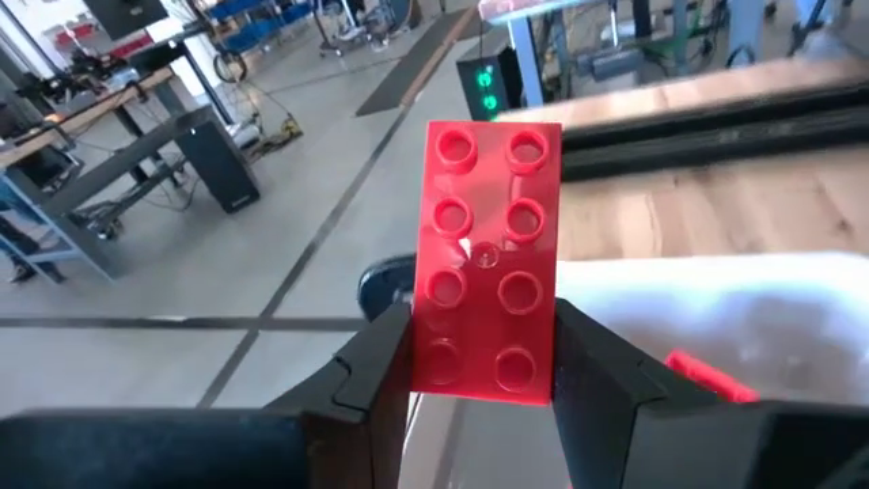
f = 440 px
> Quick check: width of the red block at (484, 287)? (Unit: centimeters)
3.0 centimeters.
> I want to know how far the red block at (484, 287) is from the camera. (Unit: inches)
3.7 inches.
